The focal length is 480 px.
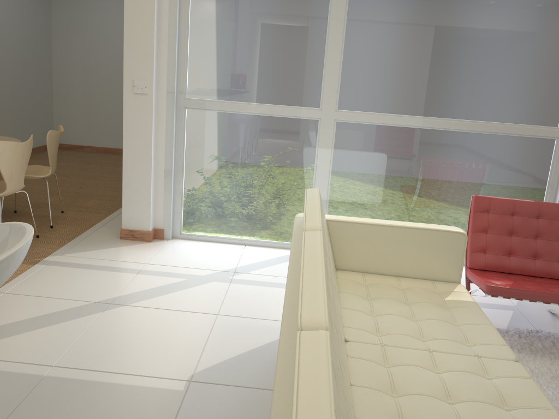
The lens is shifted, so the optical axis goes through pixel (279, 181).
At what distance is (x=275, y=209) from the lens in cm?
431

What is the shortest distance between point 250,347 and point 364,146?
6.85 ft

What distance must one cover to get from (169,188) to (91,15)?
5.17 metres

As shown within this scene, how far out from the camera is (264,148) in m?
4.21

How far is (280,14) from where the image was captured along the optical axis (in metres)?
3.98

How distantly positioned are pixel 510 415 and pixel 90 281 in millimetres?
2754

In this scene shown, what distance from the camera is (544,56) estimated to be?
3.91 m

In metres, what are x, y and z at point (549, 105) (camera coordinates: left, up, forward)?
(-2.23, 0.62, 3.98)

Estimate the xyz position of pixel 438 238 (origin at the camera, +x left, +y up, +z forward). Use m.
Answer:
(-0.89, -0.32, 2.71)

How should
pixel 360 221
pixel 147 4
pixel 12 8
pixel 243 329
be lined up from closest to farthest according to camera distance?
pixel 360 221 → pixel 243 329 → pixel 147 4 → pixel 12 8

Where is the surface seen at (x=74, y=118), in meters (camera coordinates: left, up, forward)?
(3.57, 1.09, 8.41)

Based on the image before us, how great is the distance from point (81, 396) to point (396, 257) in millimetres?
1748

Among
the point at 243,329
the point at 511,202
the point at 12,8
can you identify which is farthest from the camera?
the point at 12,8

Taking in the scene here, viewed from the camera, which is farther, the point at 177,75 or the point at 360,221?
the point at 177,75

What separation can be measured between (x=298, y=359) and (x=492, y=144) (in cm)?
359

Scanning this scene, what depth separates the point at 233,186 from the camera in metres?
4.30

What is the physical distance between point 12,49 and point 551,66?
6993 millimetres

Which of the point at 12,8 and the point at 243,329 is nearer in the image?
the point at 243,329

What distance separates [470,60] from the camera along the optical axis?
395 cm

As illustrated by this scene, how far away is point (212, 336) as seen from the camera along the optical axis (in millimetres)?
2814

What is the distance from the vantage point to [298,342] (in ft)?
3.58

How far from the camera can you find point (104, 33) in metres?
8.08

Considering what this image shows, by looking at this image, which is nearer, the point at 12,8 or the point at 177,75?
the point at 177,75
